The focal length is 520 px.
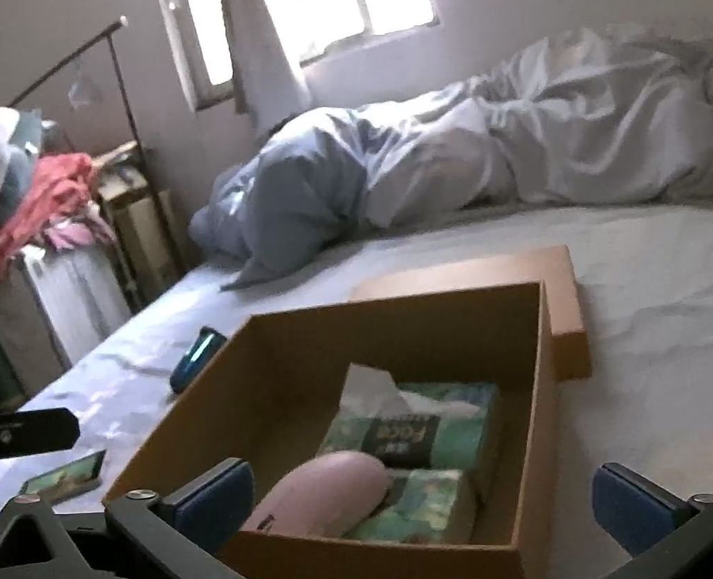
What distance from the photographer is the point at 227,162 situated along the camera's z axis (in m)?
1.720

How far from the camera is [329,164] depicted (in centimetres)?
108.0

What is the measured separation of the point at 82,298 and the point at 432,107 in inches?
43.48

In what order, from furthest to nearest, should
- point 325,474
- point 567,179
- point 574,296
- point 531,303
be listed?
point 567,179 > point 574,296 > point 531,303 > point 325,474

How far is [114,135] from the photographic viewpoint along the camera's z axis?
1771 millimetres

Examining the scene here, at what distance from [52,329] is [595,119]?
1.421m

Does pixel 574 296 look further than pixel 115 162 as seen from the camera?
No

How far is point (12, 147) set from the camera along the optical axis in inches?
47.32

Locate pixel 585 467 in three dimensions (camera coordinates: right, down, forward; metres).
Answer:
(0.165, 0.129, 0.341)

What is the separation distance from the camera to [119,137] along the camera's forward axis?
5.776ft

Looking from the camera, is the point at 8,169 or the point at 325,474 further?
the point at 8,169

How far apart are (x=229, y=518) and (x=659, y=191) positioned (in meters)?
0.929

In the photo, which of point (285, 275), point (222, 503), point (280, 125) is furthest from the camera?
point (280, 125)

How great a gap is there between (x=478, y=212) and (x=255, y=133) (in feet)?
2.702

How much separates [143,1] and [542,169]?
1.549 metres

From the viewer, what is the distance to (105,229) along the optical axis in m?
1.478

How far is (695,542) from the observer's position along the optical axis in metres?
0.062

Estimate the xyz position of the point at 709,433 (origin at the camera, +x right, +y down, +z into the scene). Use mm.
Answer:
(261, 103, 316)

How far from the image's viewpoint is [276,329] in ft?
1.640

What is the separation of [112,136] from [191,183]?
15.47 inches

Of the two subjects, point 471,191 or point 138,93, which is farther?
point 138,93

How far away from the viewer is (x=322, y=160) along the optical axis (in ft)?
3.512

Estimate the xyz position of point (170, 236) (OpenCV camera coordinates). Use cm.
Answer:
(-64.7, -19.0, 174.2)
